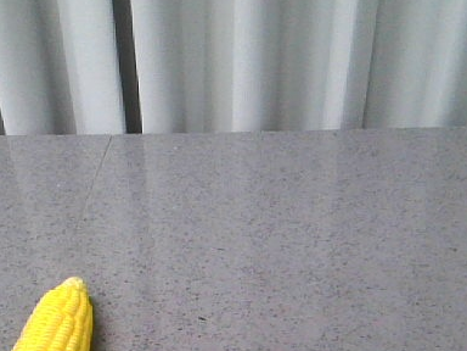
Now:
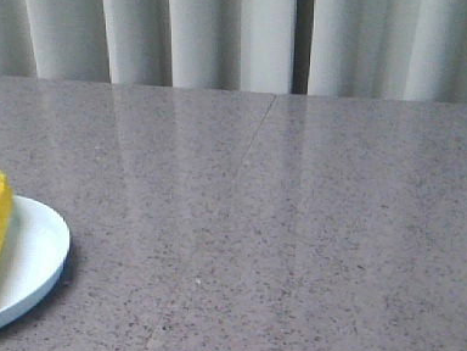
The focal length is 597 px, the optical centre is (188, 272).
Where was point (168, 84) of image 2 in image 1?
[0, 133]
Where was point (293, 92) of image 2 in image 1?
[128, 131]
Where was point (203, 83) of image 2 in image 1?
[36, 129]
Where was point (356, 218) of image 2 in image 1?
[195, 265]
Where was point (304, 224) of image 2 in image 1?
[146, 278]
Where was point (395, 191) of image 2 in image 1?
[230, 231]
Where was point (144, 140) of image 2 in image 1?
out of view
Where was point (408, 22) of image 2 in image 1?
[224, 59]
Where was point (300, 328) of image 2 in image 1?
out of view
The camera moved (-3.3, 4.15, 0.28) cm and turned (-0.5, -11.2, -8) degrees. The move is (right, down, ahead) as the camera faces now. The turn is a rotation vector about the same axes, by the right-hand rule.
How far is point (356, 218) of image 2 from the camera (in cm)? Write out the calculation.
Match in image 1: (195, 265)
Lens distortion: small
Corrected for the turn = (195, 265) rotated by (0.5, 11.2, 8) degrees = (314, 269)
Shift in y = 269 − 218 = 51 px
Pixels from centre = 269 − 272 = -3 px
Depth = (focal length × move down − pixels from centre × move ahead) ÷ shift = (597 × 4.15 − (-3) × 0.28) ÷ 51 = (2477.55 − (-0.84)) ÷ 51 = 2478.39 ÷ 51 = 48.6 cm
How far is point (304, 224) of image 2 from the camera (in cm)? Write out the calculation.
Match in image 1: (146, 278)
Lens distortion: small
Corrected for the turn = (146, 278) rotated by (0.5, 11.2, 8) degrees = (263, 275)
Shift in y = 275 − 224 = 51 px
Pixels from centre = 275 − 272 = 3 px
Depth = (focal length × move down − pixels from centre × move ahead) ÷ shift = (597 × 4.15 − 3 × 0.28) ÷ 51 = (2477.55 − 0.84) ÷ 51 = 2476.71 ÷ 51 = 48.6 cm
